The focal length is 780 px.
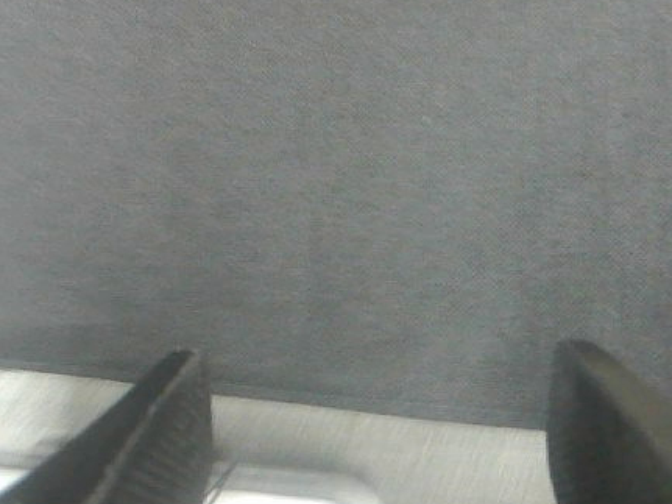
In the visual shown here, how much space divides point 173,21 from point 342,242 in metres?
0.14

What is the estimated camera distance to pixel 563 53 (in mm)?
352

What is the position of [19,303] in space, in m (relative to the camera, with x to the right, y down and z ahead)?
(-0.148, 0.024, 0.378)

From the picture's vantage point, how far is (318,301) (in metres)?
0.36

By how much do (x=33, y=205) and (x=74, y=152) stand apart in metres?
0.03

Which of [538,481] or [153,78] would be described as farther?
[153,78]

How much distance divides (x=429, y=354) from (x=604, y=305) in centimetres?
7.9

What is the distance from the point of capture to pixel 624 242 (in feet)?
1.11

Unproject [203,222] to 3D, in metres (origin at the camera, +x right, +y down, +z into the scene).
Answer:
(-0.062, -0.014, 0.369)

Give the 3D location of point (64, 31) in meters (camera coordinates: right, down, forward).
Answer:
(-0.135, -0.110, 0.392)

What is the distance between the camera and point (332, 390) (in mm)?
351

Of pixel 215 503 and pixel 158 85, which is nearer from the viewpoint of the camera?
pixel 215 503

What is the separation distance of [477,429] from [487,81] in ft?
0.51

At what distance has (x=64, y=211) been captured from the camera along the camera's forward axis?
0.38 metres

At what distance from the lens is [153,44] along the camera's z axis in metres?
0.38

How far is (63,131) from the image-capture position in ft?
1.26

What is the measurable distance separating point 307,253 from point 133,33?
142 millimetres

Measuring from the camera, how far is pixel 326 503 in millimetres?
335

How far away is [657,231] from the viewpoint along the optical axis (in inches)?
13.28

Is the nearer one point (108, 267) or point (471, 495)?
point (471, 495)
